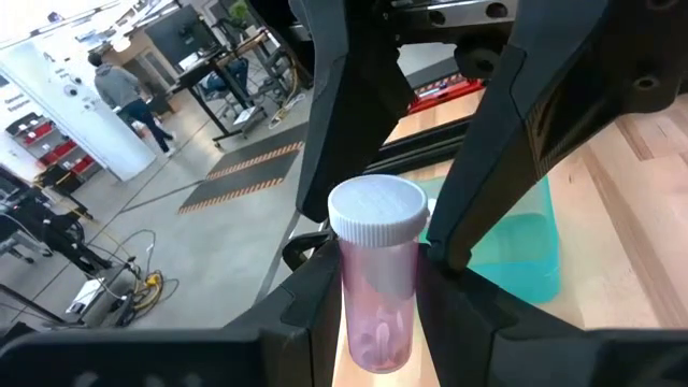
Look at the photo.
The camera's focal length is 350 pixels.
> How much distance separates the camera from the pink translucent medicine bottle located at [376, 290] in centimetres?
9.4 centimetres.
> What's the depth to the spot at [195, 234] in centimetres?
284.8 centimetres.
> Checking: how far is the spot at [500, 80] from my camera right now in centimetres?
8.1 centimetres.
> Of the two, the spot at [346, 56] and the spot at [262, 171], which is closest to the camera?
The spot at [346, 56].
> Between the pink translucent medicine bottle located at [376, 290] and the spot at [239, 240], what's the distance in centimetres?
246.8 centimetres.
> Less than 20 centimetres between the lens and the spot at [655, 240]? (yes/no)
No.
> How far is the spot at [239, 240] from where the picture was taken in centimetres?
242.5 centimetres.
